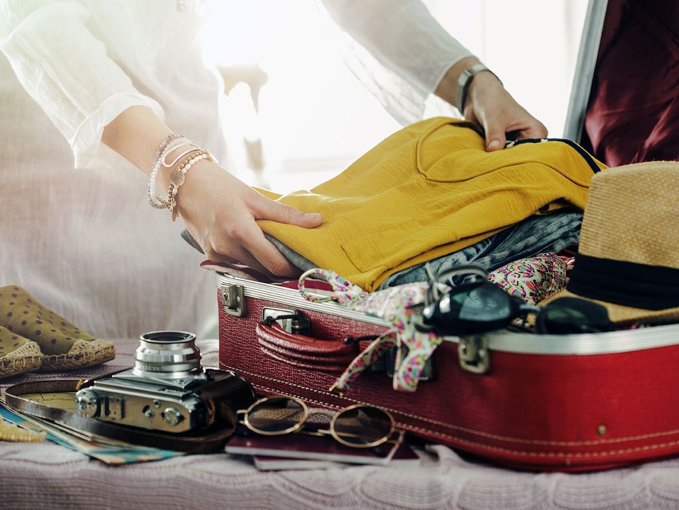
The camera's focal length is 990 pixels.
The z-distance from the camera to the gold-rimmed sunglasses @ 339,428 is 75 centimeters.
In the real scene, the sunglasses lens @ 572,317 and the black sunglasses @ 501,309 are separated by 5 centimeters, point to point.
Going straight from the gold-rimmed sunglasses @ 339,428 to the vintage film camera @ 166,388 covers 14 centimeters.
As the crow flies, the spot at pixel 127,102 to the booklet @ 312,449 is 45 centimeters.
The vintage film camera lies at roughly 78 centimeters from the camera.
